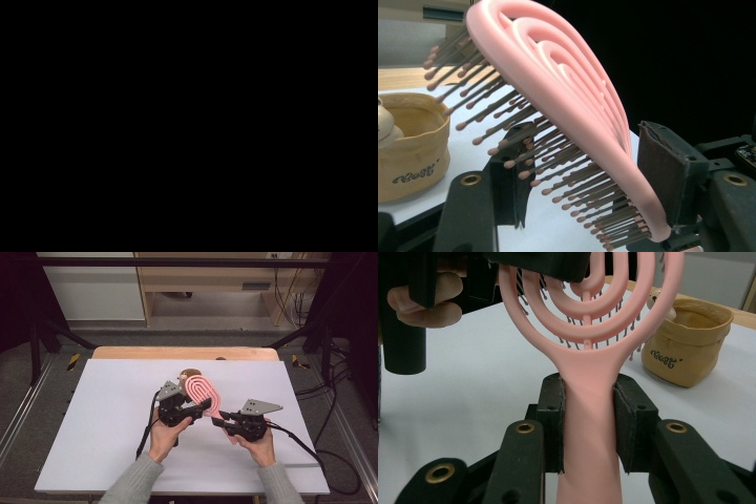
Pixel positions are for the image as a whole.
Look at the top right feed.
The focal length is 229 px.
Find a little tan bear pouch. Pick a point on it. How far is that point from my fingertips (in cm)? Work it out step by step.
Where the fingertips would meet: at (582, 141), depth: about 11.4 cm
Little tan bear pouch: at (398, 158), depth: about 18.6 cm
Forward = object depth - fingertip depth = 18.6 - 11.4 = 7.2 cm
Right of the fingertips: about -14.5 cm
Down from the fingertips: about 1.9 cm
Straight-line distance = sqrt(forward^2 + right^2 + down^2) = sqrt(7.2^2 + (-14.5)^2 + 1.9^2) = 16.3 cm
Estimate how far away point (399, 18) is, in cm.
116.0
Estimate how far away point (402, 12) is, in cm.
115.0
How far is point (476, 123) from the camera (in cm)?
33.5
